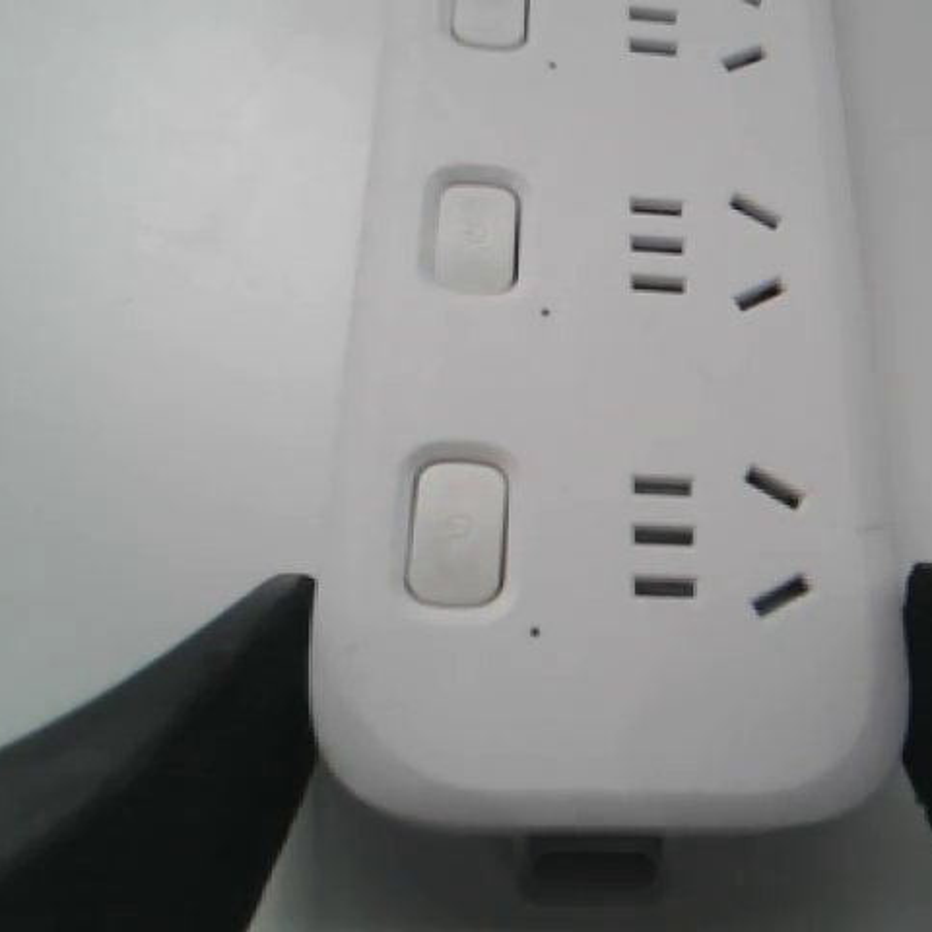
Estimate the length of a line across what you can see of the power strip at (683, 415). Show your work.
Actual size ≈ 6.6 cm
Endpoints: (342, 415), (870, 415)
Size in pixels = 870 − 342 = 528 px
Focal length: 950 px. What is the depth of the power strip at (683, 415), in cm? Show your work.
Distance from the camera = focal length × actual size / size in pixels = 950 × 6.6 / 528 = 11.9 cm
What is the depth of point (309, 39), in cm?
17.1
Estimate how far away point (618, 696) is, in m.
0.105
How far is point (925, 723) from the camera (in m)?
0.112
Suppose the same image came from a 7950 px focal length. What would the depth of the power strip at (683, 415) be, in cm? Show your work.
Distance from the camera = focal length × actual size / size in pixels = 7950 × 6.6 / 528 = 99.4 cm
